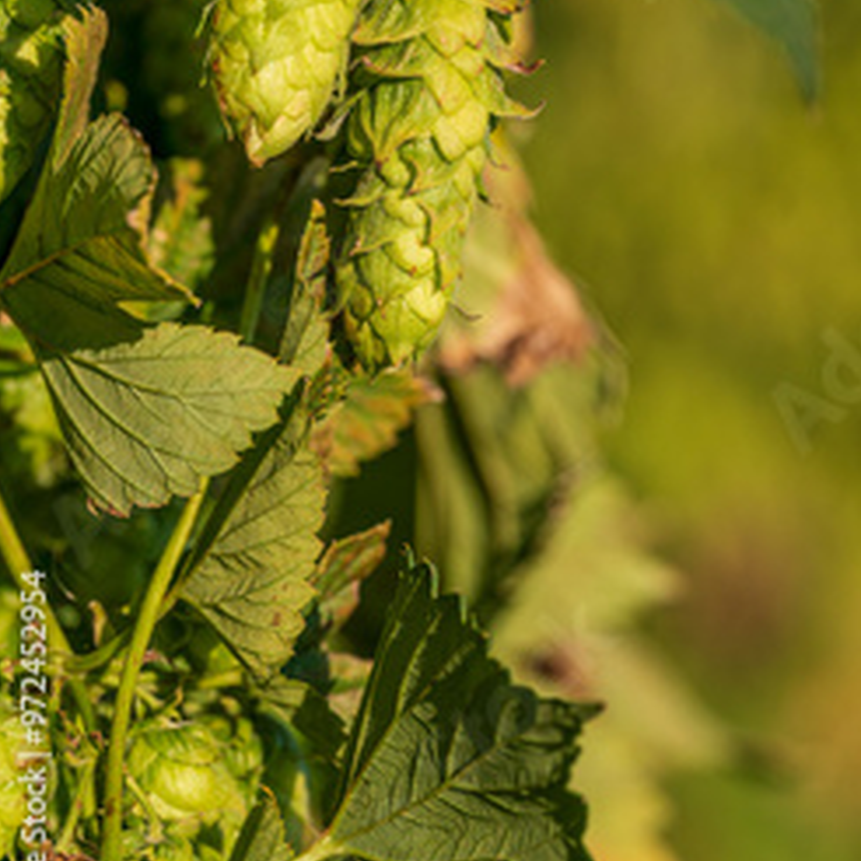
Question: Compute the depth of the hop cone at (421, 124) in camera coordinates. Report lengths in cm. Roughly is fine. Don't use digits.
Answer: Thirty-two centimetres

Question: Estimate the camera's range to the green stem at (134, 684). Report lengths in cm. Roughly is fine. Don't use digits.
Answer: Thirty-two centimetres

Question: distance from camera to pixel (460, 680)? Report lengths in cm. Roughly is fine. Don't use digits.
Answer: Thirty-four centimetres

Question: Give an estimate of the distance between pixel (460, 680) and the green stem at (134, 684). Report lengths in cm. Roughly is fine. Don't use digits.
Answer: Four centimetres

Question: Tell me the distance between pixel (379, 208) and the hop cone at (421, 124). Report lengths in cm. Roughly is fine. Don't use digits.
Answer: One centimetre

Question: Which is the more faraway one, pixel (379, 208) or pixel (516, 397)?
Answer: Pixel (516, 397)

